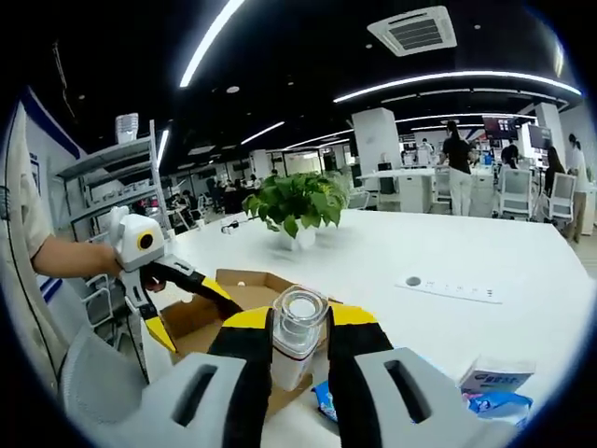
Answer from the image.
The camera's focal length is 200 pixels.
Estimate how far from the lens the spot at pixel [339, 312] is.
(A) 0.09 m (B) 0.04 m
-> (A)
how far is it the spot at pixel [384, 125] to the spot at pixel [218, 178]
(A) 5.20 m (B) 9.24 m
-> (A)
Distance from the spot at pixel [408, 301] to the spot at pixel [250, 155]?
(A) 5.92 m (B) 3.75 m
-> (A)
